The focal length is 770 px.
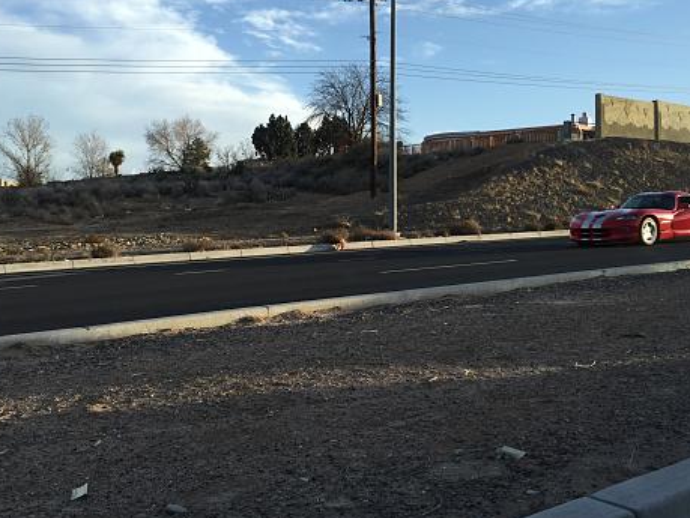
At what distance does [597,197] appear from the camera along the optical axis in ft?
132

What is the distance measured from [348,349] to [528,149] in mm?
42423

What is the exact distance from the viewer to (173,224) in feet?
128

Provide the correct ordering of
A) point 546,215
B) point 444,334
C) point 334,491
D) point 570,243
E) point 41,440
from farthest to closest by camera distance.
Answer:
point 546,215 → point 570,243 → point 444,334 → point 41,440 → point 334,491

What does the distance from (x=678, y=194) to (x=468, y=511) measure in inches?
810

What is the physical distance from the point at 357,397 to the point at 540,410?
49.8 inches

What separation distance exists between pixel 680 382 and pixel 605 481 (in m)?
2.23

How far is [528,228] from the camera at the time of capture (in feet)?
104

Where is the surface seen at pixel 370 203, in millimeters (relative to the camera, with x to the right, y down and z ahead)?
(1331, -2921, 40186)

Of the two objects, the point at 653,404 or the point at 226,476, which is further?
the point at 653,404

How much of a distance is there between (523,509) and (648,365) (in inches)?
126

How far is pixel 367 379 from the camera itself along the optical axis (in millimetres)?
6093

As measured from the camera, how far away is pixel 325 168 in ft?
198

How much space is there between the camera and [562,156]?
44236 millimetres

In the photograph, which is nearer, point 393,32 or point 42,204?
point 393,32

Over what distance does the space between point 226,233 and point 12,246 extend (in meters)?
8.94

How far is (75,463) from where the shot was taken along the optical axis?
427 cm

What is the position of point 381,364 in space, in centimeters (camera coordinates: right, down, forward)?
(31, 90, 664)

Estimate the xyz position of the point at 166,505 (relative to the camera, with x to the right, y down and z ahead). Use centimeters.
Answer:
(-85, 117, 366)

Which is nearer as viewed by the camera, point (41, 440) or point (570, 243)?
point (41, 440)

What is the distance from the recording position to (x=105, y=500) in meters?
3.74

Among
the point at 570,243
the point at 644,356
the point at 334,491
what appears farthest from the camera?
the point at 570,243

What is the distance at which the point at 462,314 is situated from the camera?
31.1 feet
